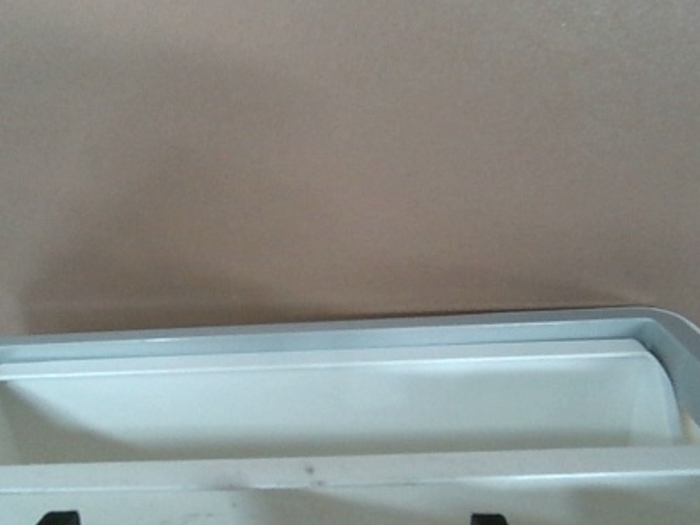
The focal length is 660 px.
Out of the drawer fronts near (313, 474) and pixel (321, 90), the one further from the camera is pixel (321, 90).
From where the picture was taken, pixel (21, 163) is about 244 millimetres away.
From the viewpoint of this photo, pixel (558, 136) is 234 millimetres away.
The estimated depth of pixel (653, 50) from the camera is 224 millimetres.
